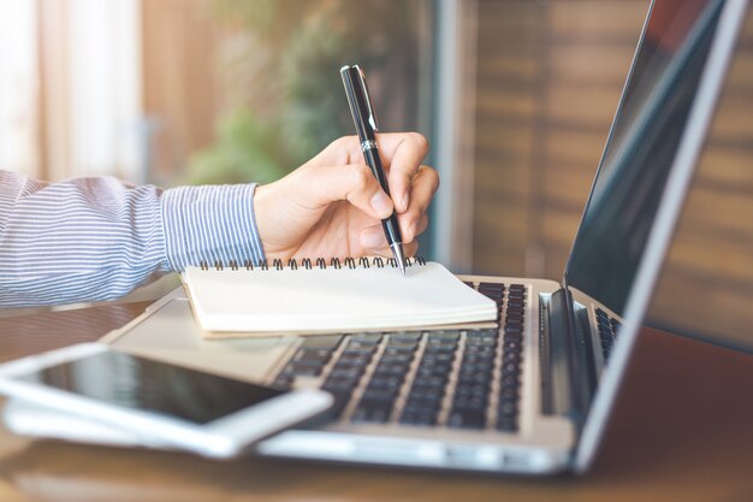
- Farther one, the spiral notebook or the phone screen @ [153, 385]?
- My answer is the spiral notebook.
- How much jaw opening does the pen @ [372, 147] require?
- 1.0 cm, roughly.
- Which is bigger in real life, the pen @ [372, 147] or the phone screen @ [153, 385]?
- Probably the pen.
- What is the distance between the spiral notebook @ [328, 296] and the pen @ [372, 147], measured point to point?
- Close to 18.4 cm.
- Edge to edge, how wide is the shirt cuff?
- Maybe 6.4 cm.
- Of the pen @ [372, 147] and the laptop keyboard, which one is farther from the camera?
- The pen is further.
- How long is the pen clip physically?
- It's 4.5 cm long.
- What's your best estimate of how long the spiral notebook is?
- Around 16.4 cm, longest side.
